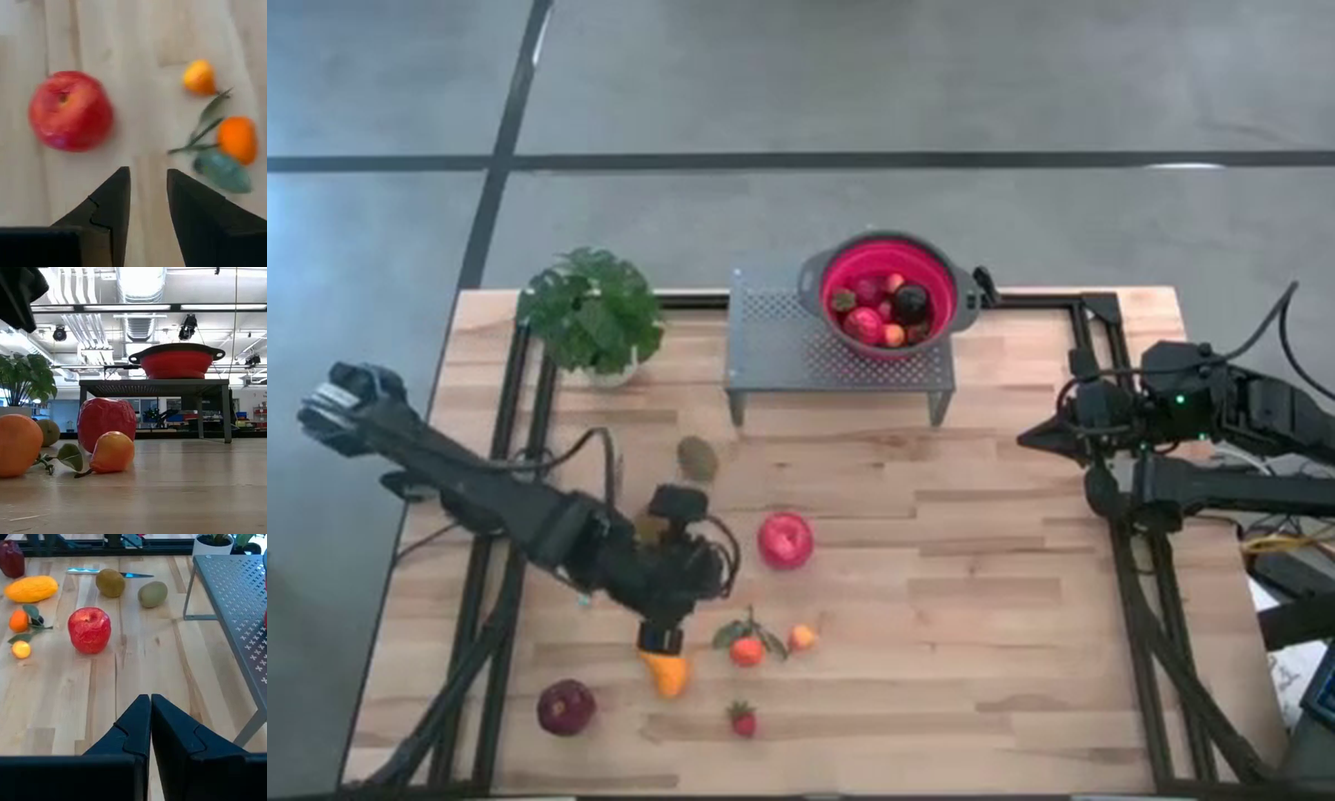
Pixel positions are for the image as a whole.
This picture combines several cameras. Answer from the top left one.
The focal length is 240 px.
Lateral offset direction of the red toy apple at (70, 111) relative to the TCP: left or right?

For alignment with the red toy apple at (70, 111), the direction of travel is left.

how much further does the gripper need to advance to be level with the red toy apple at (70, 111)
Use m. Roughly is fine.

Ignoring sideways offset, the red toy apple at (70, 111) is ahead of the fingertips along the gripper's pointing direction by 0.10 metres.

